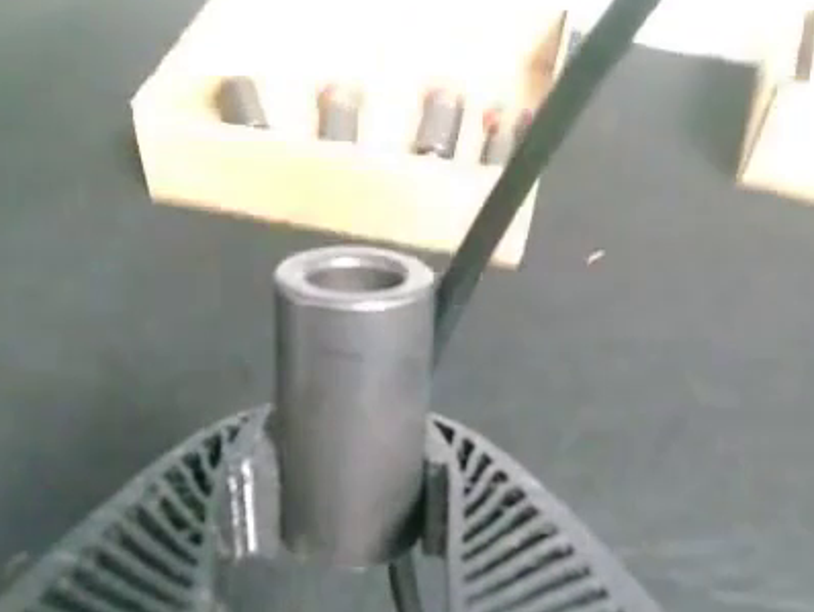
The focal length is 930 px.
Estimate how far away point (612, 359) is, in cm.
34.0
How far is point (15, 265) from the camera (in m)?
0.369
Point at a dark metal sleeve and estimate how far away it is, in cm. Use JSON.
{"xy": [354, 306], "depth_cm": 11.1}
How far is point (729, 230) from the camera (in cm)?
39.5
